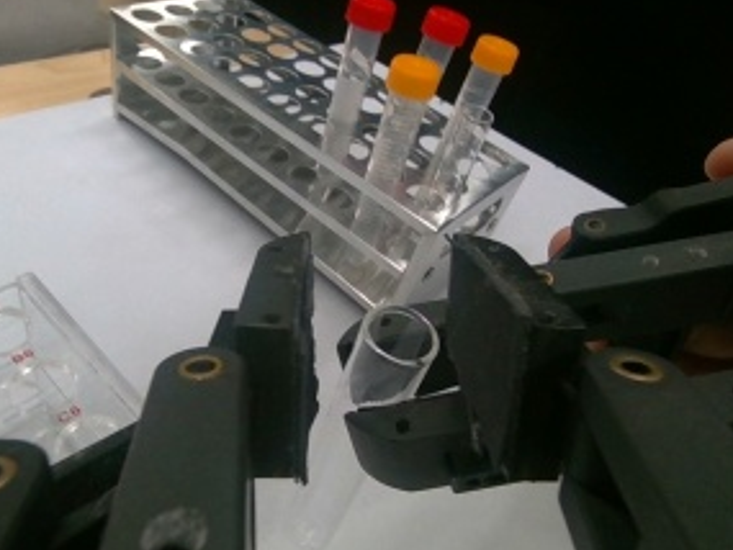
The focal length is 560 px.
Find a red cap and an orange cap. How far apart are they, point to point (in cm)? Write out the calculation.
Red cap: at (371, 8), depth: about 25.0 cm
Orange cap: at (412, 80), depth: about 22.5 cm
Gap in the image plane: about 4.4 cm
Depth gap = 25.0 - 22.5 = 2.5 cm
Distance = sqrt(gap in the image plane^2 + depth gap^2) = sqrt(4.4^2 + 2.5^2) = 5.1 cm
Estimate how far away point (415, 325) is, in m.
0.127
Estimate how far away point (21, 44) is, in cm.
186.4
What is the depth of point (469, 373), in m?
0.097
